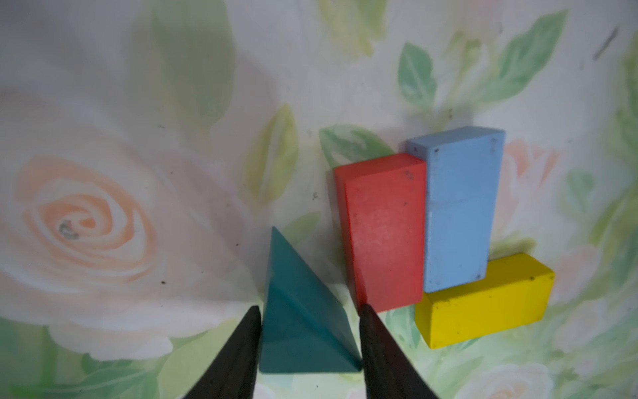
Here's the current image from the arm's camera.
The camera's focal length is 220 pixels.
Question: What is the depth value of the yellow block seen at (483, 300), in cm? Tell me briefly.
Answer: The depth of the yellow block seen at (483, 300) is 10.1 centimetres.

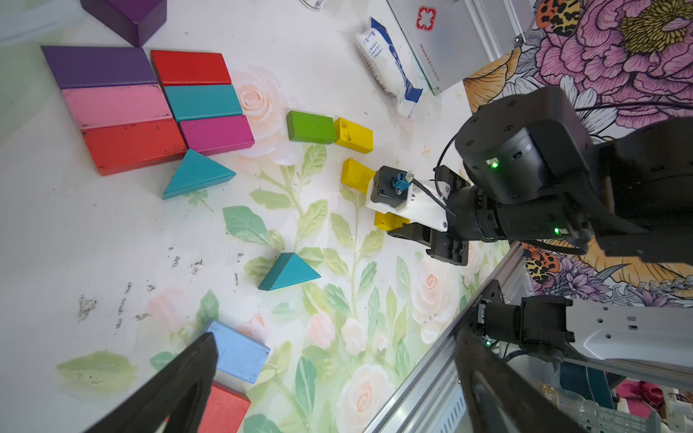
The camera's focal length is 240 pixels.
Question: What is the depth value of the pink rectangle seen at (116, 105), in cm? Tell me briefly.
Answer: The depth of the pink rectangle seen at (116, 105) is 18.8 centimetres.

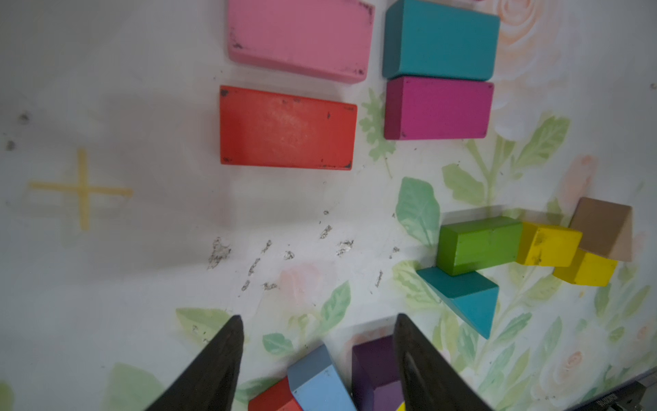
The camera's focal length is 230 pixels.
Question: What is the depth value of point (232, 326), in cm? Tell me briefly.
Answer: The depth of point (232, 326) is 8.6 centimetres.

